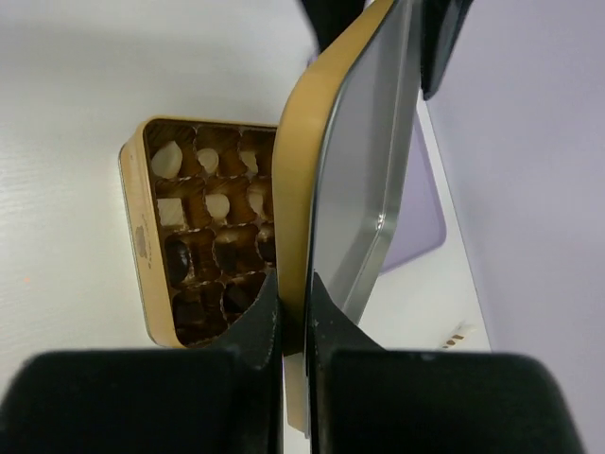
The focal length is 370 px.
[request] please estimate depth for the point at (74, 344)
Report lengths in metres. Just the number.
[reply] 0.267
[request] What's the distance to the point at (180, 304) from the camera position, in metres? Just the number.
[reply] 0.284
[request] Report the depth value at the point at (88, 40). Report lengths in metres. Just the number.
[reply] 0.308
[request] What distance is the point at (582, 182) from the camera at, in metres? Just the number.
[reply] 0.537
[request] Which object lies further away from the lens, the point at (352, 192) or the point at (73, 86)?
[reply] point at (73, 86)
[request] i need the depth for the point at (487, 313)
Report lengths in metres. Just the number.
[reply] 0.682
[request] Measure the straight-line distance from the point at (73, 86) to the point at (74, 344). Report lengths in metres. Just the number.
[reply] 0.202
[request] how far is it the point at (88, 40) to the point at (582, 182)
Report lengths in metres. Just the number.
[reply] 0.643
